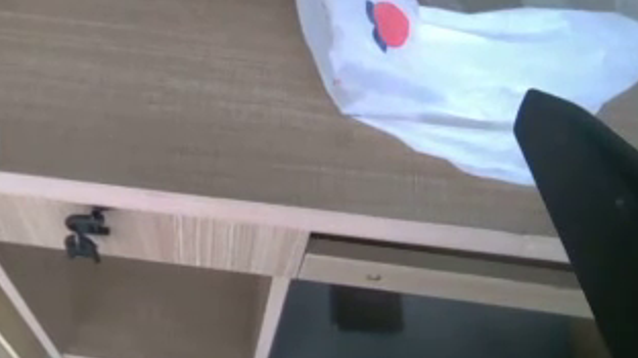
Input: Which of the point at (399, 103) and the point at (369, 264) is at the greater distance from the camera?
Output: The point at (369, 264).
Input: The point at (254, 262) or the point at (152, 140), which one's closer?
Output: The point at (152, 140).
Input: Are the camera and the point at (148, 25) more than 0.24 metres apart? Return a boolean.
Output: True
Input: Could you estimate how far the point at (502, 133) is from the camera in m? Round it.
Output: 0.42 metres.
Input: What depth would a depth sensor at the camera report for the point at (164, 88) in m? Round it.
Output: 0.44 metres.
Input: Give the 3D distance separating the point at (369, 264) and the point at (148, 25). Use m. Round it.
Output: 0.24 metres.
Input: How long would a straight line from the point at (254, 262) to the point at (399, 103) be in m? Round it.
Output: 0.19 metres.
